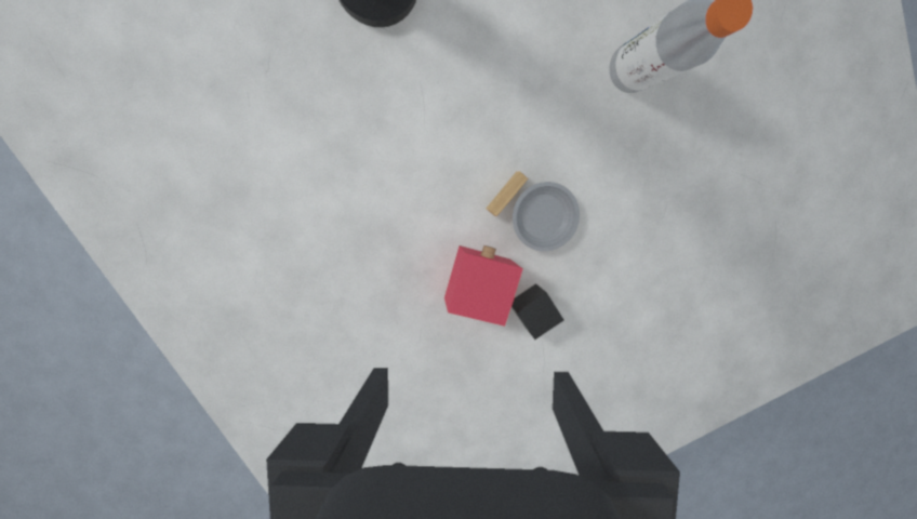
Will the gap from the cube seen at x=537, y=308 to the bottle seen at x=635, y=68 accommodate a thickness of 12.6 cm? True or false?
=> true
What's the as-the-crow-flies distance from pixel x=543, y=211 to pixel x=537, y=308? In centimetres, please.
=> 11.8
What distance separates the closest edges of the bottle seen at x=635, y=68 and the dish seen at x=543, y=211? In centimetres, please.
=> 13.0
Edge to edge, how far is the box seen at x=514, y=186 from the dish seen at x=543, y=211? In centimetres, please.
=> 0.6
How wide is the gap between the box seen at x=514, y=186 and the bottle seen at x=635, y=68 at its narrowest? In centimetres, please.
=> 15.0
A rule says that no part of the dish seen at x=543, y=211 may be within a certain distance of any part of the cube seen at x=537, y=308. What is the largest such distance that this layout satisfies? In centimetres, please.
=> 4.3
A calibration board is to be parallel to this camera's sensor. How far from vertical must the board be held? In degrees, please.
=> 77
